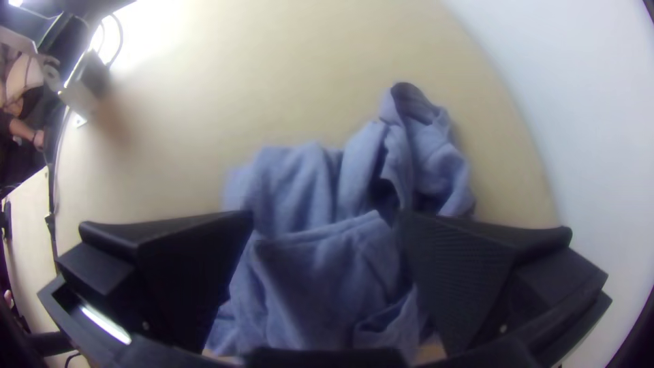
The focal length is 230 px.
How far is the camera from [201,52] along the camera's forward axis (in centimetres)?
25.3

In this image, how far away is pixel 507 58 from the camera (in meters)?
0.43

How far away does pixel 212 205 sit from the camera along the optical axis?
19.1 cm

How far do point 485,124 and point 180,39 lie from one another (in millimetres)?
456

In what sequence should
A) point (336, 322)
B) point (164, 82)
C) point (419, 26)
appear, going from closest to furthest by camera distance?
point (336, 322) < point (164, 82) < point (419, 26)

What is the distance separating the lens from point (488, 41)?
1.557 ft

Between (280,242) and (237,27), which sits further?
(237,27)

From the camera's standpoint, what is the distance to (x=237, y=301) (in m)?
0.11

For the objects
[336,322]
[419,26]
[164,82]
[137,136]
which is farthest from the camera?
[419,26]

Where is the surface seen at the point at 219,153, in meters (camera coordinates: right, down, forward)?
(-0.104, -0.002, 0.210)

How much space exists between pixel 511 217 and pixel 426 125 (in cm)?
18.5

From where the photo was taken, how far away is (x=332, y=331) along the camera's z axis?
3.73 inches

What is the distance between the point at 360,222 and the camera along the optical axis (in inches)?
4.71

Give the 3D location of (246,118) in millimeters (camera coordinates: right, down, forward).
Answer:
(-83, -39, 228)

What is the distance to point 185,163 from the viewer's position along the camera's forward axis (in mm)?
200

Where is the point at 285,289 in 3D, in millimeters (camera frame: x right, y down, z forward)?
(-20, 64, 98)

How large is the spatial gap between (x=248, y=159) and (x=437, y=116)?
20.1 centimetres

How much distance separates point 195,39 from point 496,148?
0.45 metres

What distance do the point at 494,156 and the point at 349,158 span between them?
0.769ft

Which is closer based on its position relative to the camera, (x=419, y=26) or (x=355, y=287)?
(x=355, y=287)

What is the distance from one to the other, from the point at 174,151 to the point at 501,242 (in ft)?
0.84

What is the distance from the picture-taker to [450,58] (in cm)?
32.0

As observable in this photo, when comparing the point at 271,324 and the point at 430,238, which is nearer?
the point at 430,238
